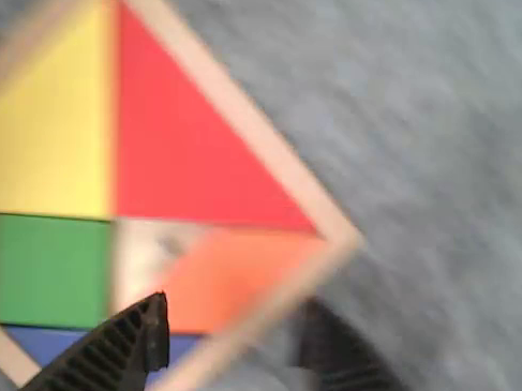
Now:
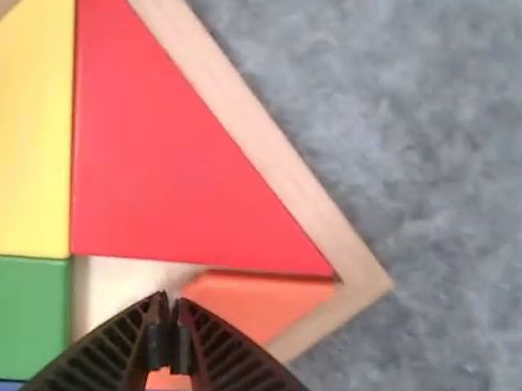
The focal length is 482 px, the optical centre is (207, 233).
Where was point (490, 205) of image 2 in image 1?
[431, 178]
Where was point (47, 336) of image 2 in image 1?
[89, 286]
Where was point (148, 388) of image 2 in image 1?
[170, 333]
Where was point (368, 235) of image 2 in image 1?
[341, 202]
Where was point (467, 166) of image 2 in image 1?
[410, 148]
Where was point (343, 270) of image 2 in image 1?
[322, 229]
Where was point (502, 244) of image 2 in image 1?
[444, 210]
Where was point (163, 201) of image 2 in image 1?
[181, 175]
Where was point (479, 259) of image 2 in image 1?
[428, 222]
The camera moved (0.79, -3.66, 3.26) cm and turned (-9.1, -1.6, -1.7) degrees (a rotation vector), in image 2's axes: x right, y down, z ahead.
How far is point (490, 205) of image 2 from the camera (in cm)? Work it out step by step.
Same point in image 1: (431, 178)
Lens distortion: small
Without the rotation = (431, 178) rotated by (9.1, 1.6, 1.7) degrees = (458, 104)
Parallax in y = 104 − 205 = -101 px
Pixels from centre = 104 − 233 = -129 px
Depth = (focal length × move down − pixels from centre × move ahead) / parallax = (482 × (-3.66) − (-129) × 3.26) / (-101) = (-1764.12 − (-420.54)) / (-101) = -1343.58 / (-101) = 13.3 cm
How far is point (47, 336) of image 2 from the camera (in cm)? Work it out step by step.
Same point in image 1: (89, 286)
Lens distortion: small
Without the rotation = (89, 286) rotated by (9.1, 1.6, 1.7) degrees = (103, 206)
Parallax in y = 206 − 336 = -130 px
Pixels from centre = 206 − 233 = -27 px
Depth = (focal length × move down − pixels from centre × move ahead) / parallax = (482 × (-3.66) − (-27) × 3.26) / (-130) = (-1764.12 − (-88.02)) / (-130) = -1676.1 / (-130) = 12.9 cm
